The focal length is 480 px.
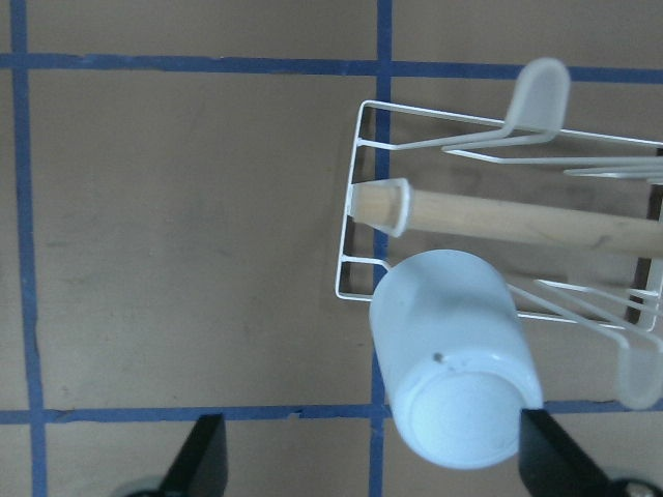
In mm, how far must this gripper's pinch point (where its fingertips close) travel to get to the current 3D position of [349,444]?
207

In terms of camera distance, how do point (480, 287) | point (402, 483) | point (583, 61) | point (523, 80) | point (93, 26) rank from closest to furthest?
point (523, 80)
point (480, 287)
point (93, 26)
point (583, 61)
point (402, 483)

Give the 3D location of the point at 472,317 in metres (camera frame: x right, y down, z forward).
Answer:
(0.057, 0.028, 0.196)

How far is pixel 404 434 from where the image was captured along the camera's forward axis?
0.190 meters

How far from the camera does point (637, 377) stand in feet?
0.619

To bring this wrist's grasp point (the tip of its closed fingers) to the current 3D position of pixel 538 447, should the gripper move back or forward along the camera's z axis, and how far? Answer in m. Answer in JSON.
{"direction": "back", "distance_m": 0.029}

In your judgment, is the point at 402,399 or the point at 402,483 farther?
the point at 402,483

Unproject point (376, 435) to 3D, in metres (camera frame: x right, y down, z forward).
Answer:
(0.031, 0.136, 0.350)

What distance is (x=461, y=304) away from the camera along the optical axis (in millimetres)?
203

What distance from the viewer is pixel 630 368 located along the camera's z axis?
7.41 inches

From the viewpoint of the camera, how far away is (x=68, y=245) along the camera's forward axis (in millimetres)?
323

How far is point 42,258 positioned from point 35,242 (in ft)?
0.037

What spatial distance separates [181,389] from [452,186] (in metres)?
0.236

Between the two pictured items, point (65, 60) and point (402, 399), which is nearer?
point (402, 399)

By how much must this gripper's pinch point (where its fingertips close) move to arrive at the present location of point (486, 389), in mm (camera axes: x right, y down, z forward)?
(45, -5, 20)

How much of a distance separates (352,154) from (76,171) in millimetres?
183

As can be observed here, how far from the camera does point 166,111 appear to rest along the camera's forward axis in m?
0.318

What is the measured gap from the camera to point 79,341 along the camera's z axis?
0.330 meters

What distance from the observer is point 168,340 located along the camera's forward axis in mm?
334

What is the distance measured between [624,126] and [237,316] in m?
0.301

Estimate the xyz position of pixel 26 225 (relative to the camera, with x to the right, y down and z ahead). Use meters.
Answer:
(-0.205, -0.016, 0.320)

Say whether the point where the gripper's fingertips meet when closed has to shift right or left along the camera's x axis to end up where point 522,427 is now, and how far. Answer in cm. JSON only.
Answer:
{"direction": "right", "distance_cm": 4.4}

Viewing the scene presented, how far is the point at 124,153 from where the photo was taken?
1.048 feet

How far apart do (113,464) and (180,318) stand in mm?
116

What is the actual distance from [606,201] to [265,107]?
0.809ft

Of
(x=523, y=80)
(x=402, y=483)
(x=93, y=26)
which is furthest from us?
(x=402, y=483)

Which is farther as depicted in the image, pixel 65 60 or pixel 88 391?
pixel 88 391
